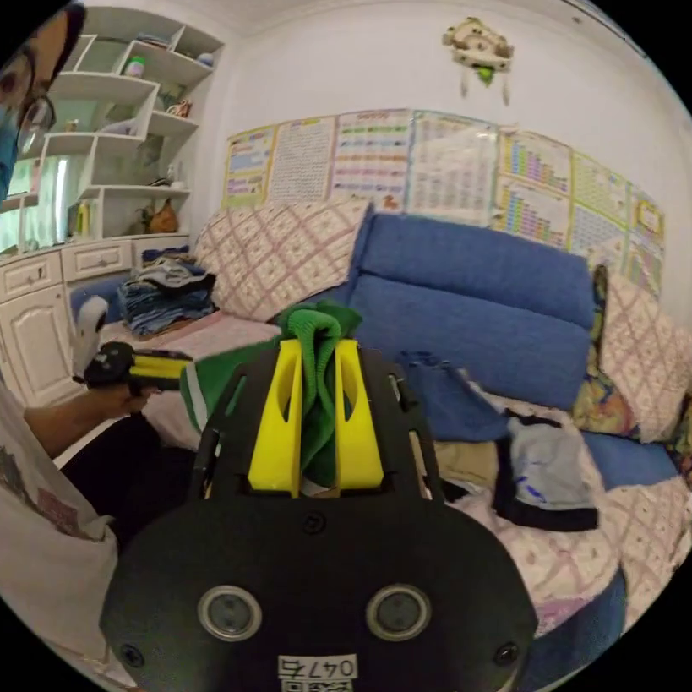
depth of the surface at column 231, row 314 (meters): 1.93
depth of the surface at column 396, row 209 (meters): 1.90
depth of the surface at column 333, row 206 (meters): 1.61
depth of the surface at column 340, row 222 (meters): 1.57
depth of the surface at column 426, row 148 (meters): 1.62
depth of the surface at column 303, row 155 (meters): 2.00
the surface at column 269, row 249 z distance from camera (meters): 1.72
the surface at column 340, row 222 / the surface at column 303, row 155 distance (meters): 1.26
